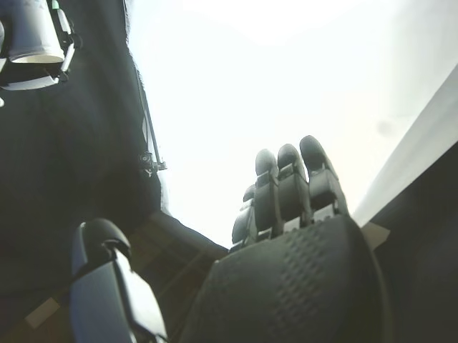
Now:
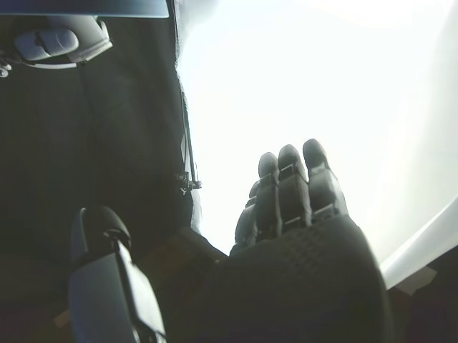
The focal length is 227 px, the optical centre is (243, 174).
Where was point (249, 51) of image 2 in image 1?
[200, 24]
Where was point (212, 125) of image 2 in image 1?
[171, 103]
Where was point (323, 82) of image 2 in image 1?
[272, 54]
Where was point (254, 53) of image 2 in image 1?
[205, 27]
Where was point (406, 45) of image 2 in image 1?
[340, 17]
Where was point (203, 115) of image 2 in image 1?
[161, 93]
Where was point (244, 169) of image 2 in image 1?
[206, 145]
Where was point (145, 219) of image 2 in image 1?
[112, 205]
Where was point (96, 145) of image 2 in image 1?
[49, 131]
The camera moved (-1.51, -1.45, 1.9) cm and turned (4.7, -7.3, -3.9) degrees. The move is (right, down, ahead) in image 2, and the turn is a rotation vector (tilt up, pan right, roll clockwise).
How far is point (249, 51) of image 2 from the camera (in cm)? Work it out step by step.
In image 1: (200, 24)
Lens distortion: small
With the camera's turn undone = (200, 24) rotated by (-4.7, 7.3, 3.9) degrees = (240, 50)
Parallax in x = 240 − 249 = -9 px, too small to triangulate
Depth ≈ 33.7 cm
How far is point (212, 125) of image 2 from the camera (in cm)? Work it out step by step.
In image 1: (171, 103)
Lens distortion: small
With the camera's turn undone = (171, 103) rotated by (-4.7, 7.3, 3.9) degrees = (207, 121)
Parallax in x = 207 − 212 = -5 px, too small to triangulate
Depth ≈ 48.4 cm
